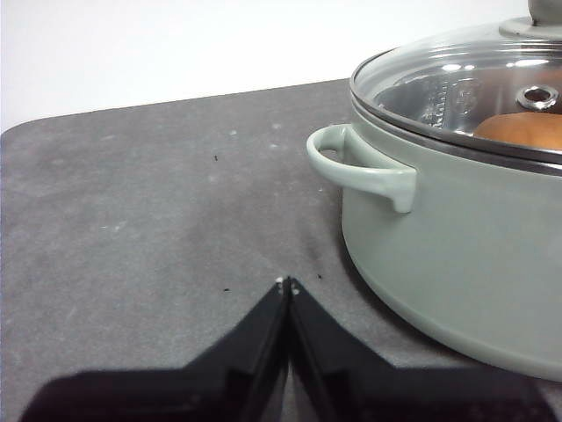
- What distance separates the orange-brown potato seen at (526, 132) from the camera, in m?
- Roughly 0.271 m from the viewpoint.
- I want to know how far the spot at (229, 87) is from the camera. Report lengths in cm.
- Depth: 74.6 cm.
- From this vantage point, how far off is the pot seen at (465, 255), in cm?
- Its depth is about 19.0 cm.
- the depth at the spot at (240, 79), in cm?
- 74.4 cm from the camera.
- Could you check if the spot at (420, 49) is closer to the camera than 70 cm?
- Yes
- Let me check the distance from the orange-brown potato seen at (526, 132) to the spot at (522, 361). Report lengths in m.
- Around 0.154 m.
